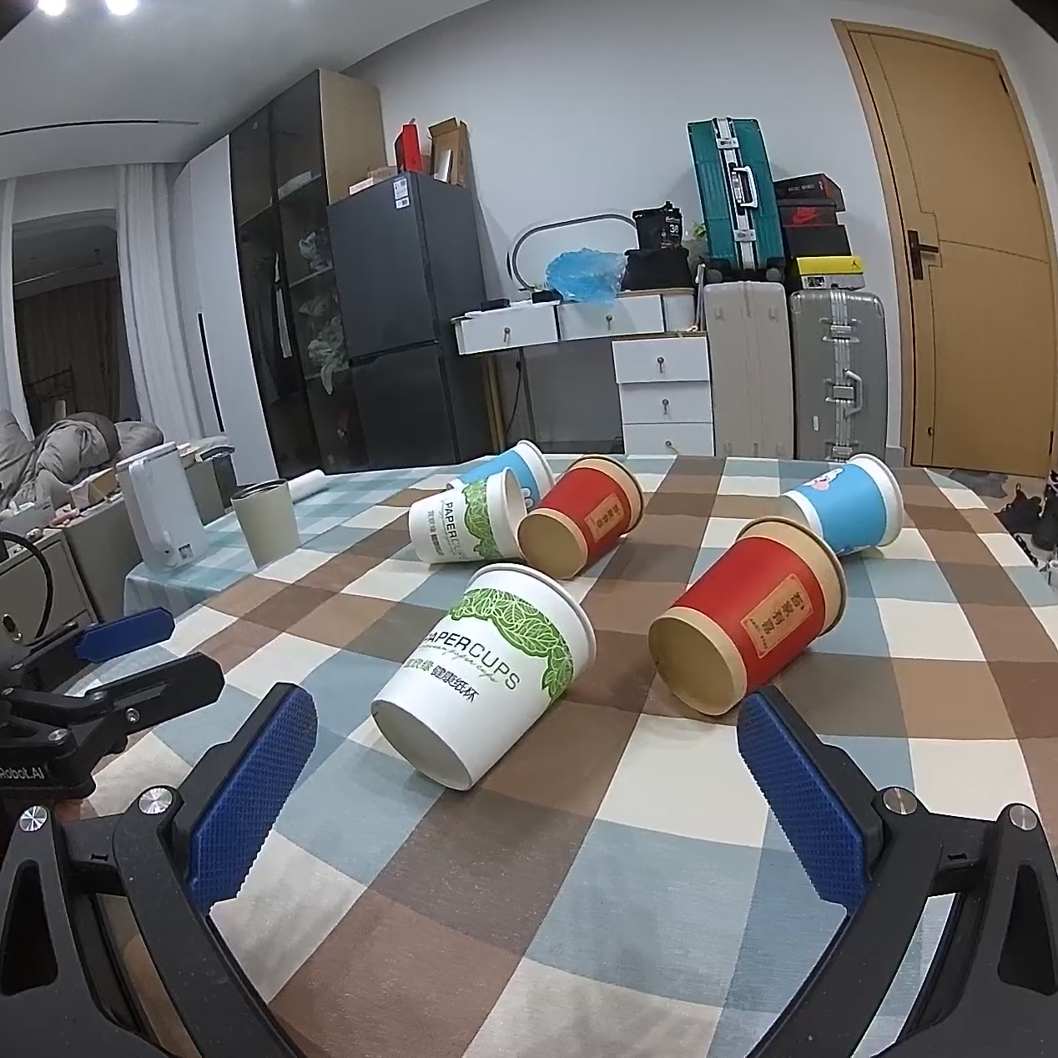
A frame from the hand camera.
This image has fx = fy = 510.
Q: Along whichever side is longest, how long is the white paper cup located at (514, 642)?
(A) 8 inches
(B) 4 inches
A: B
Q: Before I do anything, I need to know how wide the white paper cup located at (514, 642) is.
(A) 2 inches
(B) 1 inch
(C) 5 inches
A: A
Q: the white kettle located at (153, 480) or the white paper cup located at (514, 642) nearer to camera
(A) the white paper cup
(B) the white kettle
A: A
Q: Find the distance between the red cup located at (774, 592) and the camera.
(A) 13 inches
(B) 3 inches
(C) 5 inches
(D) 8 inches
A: D
